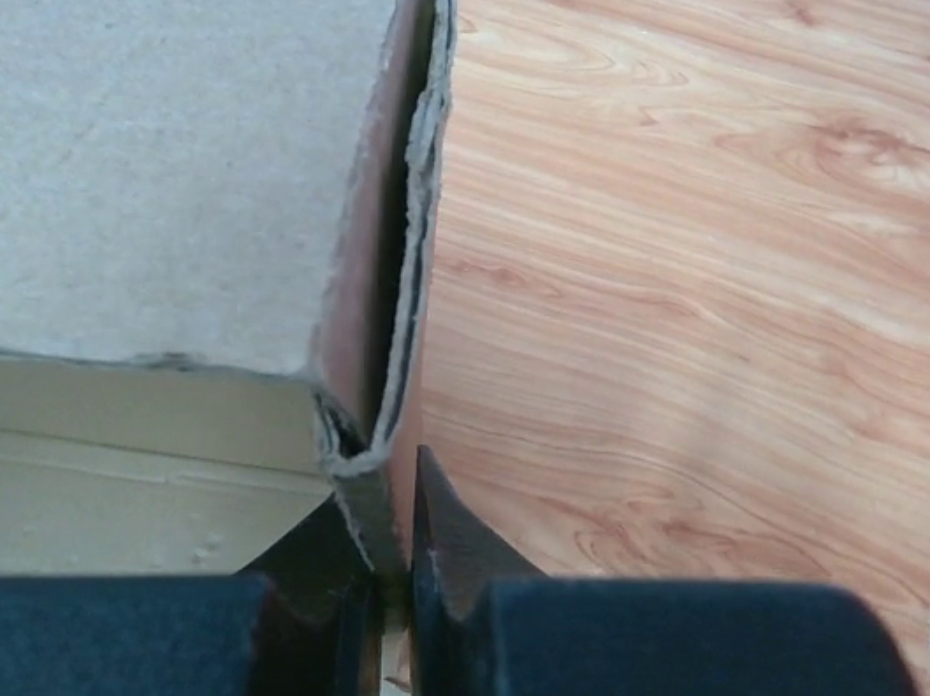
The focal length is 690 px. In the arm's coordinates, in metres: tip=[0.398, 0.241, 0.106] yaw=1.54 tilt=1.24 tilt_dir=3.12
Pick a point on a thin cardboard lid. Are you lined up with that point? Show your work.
Thin cardboard lid: pixel (102, 145)
Going straight down, the gripper lands at: (371, 458)
Error right in the image ≈ -0.021 m
Error up in the image ≈ 0.009 m
Image right, in the arm's axes = (cos(yaw), sin(yaw)) = (cos(1.54), sin(1.54)) = (0.031, 1.000)
Image up, in the arm's axes = (-sin(yaw), cos(yaw)) = (-1.000, 0.031)
Move = error right * image right + error up * image up = -0.021 * (0.031, 1.000) + 0.009 * (-1.000, 0.031) = (-0.010, -0.021) m
Target = tip + move = (0.398, 0.241) + (-0.010, -0.021) = (0.388, 0.220) m
Length of the move = sqrt((-0.010)^2 + (-0.021)^2) = 0.023 m
Lined up (within 0.02 m)? 0.023 >= 0.02, so no
